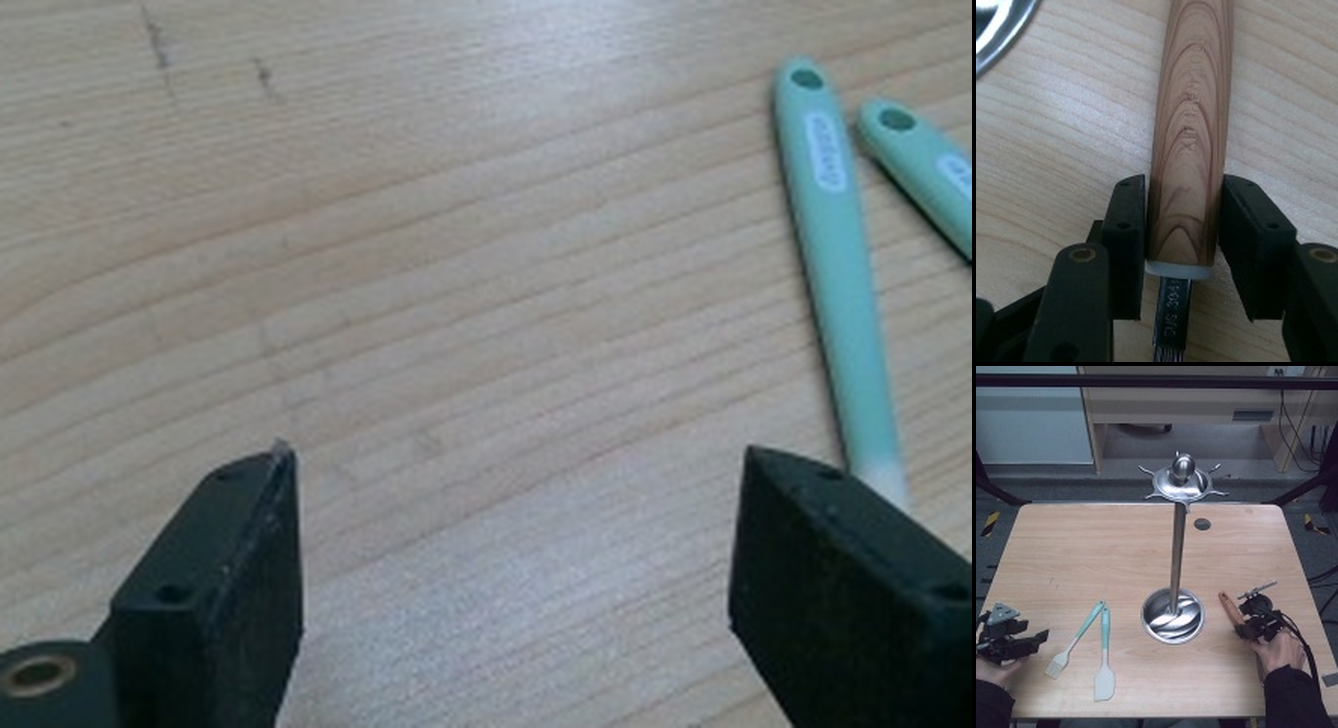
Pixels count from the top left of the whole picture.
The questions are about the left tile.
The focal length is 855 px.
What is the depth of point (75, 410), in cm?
15.1
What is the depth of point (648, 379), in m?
0.162
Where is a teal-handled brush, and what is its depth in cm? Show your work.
Position in the image: (839, 290)
Endpoints: (808, 294), (873, 279)
Apparent size = sqrt((873 - 808)^2 + (294 - 279)^2) = 67 px
Real size ≈ 1.3 cm
Distance from the camera = focal length * real size / apparent size = 855 * 1.3 / 67 = 16.6 cm
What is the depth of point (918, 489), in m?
0.156
